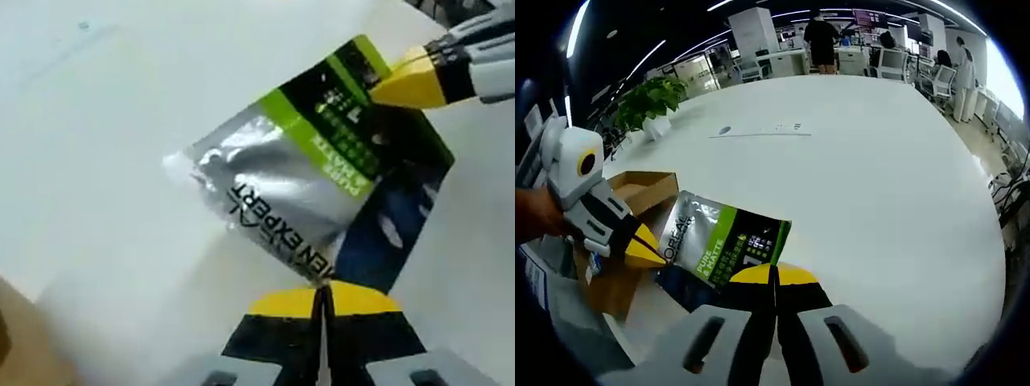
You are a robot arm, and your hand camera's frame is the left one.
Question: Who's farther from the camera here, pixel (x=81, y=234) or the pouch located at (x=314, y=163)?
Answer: pixel (x=81, y=234)

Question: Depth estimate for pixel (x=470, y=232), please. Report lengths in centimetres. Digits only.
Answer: 21.0

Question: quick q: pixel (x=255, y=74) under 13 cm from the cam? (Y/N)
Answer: N.

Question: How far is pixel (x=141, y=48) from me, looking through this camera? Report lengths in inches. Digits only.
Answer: 10.1

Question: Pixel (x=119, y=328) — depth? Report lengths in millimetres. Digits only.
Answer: 155

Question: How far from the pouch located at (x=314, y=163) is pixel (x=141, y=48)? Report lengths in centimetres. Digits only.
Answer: 22.8

